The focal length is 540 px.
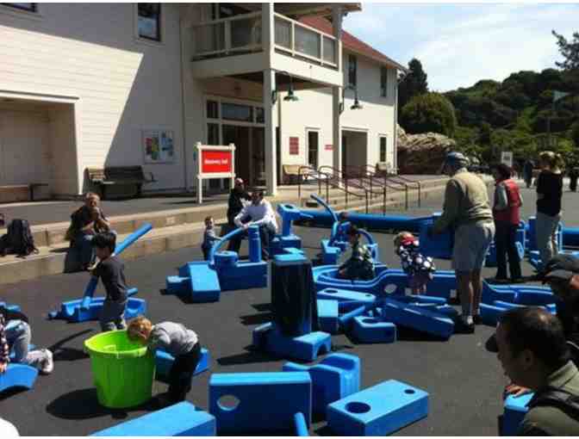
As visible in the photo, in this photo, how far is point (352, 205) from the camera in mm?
17906

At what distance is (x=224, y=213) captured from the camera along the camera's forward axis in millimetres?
13594

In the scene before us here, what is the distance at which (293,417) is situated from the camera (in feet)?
12.4

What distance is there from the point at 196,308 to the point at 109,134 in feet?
34.3

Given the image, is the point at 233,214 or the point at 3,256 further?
the point at 233,214

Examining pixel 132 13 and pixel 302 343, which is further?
pixel 132 13

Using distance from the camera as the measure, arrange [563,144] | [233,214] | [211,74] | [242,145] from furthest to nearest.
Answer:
1. [563,144]
2. [242,145]
3. [211,74]
4. [233,214]

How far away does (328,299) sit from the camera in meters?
6.34

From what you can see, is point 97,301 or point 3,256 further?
point 3,256

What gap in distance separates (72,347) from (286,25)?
47.6ft

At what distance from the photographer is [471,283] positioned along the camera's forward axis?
5.87 meters

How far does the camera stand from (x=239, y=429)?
3.83 metres

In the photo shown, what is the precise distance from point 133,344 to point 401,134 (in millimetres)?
33787

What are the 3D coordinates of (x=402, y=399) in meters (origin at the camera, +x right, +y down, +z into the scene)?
(0.82, 1.30, 3.88)

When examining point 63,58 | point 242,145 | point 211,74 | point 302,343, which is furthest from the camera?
point 242,145

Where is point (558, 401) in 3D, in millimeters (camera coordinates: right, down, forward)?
(897, 607, 1796)

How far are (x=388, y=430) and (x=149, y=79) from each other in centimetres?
1531

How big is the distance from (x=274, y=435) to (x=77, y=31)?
14.3 meters

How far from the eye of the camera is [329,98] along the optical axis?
25.5m

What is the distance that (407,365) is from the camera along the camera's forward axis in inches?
198

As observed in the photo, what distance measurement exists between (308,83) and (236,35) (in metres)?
3.87

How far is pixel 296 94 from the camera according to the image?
76.9ft

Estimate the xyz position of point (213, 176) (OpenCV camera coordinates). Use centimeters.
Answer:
(-209, -119, 1476)
